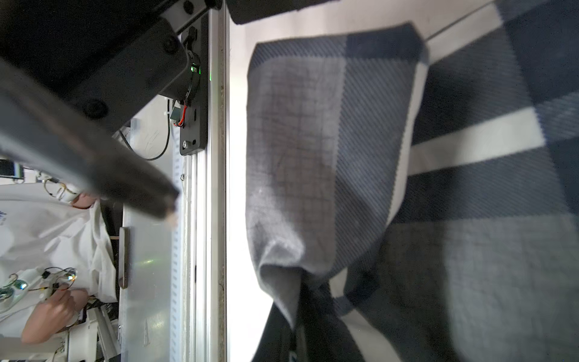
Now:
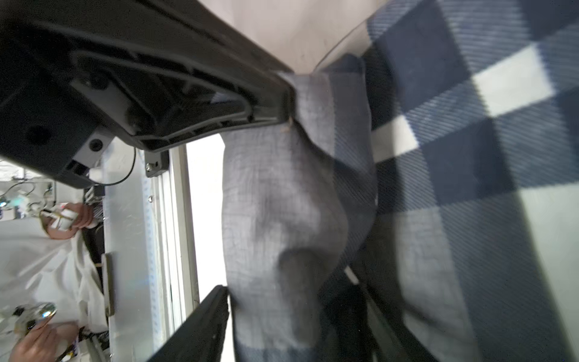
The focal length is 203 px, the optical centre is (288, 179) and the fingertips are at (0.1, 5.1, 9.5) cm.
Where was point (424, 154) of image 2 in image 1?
[551, 154]
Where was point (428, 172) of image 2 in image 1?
[556, 174]
